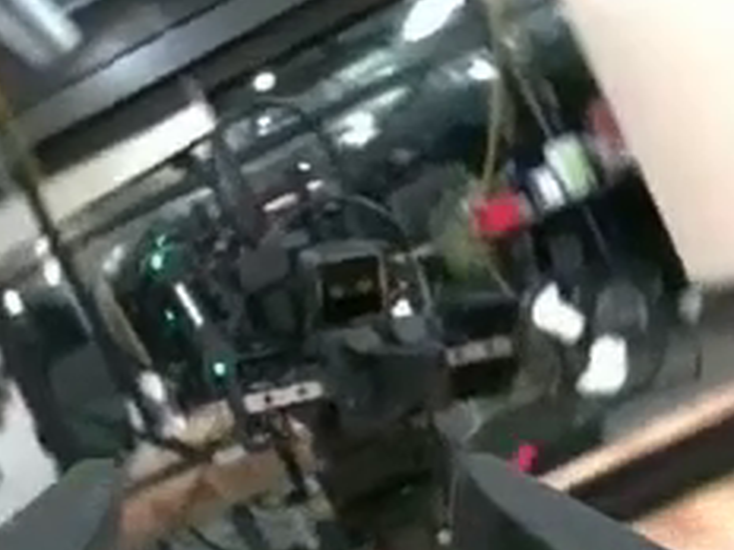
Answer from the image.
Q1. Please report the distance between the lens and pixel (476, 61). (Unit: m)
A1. 4.783 m

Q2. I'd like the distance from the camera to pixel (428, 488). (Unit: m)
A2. 0.763 m

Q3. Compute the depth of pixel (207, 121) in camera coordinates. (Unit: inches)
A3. 187.5 in

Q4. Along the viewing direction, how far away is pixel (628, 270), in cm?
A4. 445.3 cm

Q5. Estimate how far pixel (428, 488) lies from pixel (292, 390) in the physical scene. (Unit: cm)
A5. 20.6 cm

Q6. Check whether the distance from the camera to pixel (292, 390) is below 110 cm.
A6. yep

